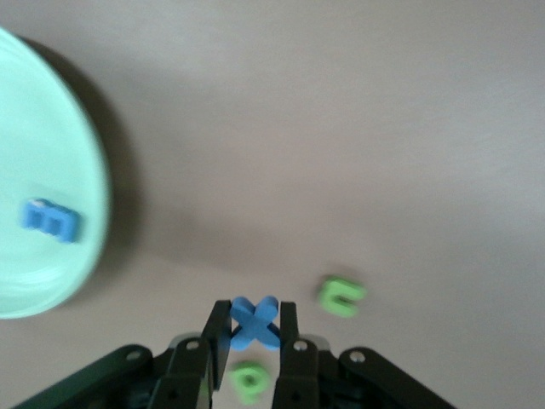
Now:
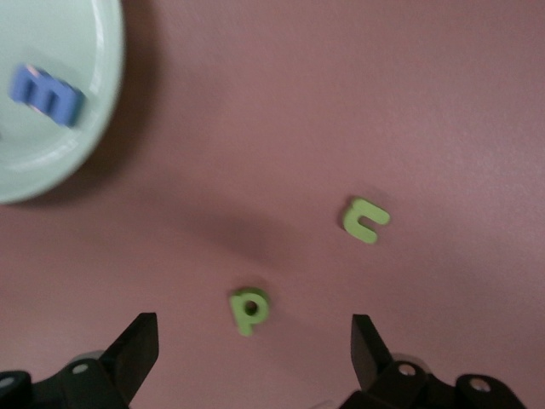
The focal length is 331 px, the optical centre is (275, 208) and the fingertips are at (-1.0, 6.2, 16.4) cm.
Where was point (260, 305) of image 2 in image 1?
[256, 377]
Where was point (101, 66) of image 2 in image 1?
[92, 191]
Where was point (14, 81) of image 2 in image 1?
[23, 214]
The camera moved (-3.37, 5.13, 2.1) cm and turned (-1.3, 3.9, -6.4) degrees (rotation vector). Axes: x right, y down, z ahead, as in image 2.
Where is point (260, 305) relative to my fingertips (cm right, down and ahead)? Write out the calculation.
In image 1: (256, 377)
Lens distortion: small
Without the rotation = (256, 377) rotated by (1.3, -3.9, 6.4) degrees = (215, 365)
Disparity in y = 365 − 305 = 60 px
Pixels from centre = 365 − 208 = 157 px
Depth = (focal length × move down − pixels from centre × move ahead) ÷ disparity = (331 × 5.13 − 157 × 2.1) ÷ 60 = (1698.03 − 329.7) ÷ 60 = 1368.33 ÷ 60 = 22.8 cm
Right of the camera = (x − centre x) × depth ÷ focal length = (260 − 275) × 22.8 ÷ 331 = -1.0 cm
Down from the camera = (y − centre y) × depth ÷ focal length = (305 − 208) × 22.8 ÷ 331 = 6.7 cm
From the fingertips = (right, down, depth) − fingertips = (-1.0, 6.7, 22.8) − (-1.0, 6.2, 16.4) = (0.0, 0.5, 6.4) cm
Between the fingers? no
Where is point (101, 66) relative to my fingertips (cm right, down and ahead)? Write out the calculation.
In image 1: (92, 191)
Lens distortion: small
Without the rotation = (92, 191) rotated by (1.3, -3.9, 6.4) degrees = (65, 160)
Disparity in y = 160 − 66 = 94 px
Pixels from centre = 160 − 208 = -48 px
Depth = (focal length × move down − pixels from centre × move ahead) ÷ disparity = (331 × 5.13 − (-48) × 2.1) ÷ 94 = (1698.03 − (-100.8)) ÷ 94 = 1798.83 ÷ 94 = 19.1 cm
Right of the camera = (x − centre x) × depth ÷ focal length = (101 − 275) × 19.1 ÷ 331 = -10.0 cm
Down from the camera = (y − centre y) × depth ÷ focal length = (66 − 208) × 19.1 ÷ 331 = -8.2 cm
From the fingertips = (right, down, depth) − fingertips = (-10.0, -8.2, 19.1) − (-1.0, 6.2, 16.4) = (-9.0, -14.4, 2.7) cm
Between the fingers? no
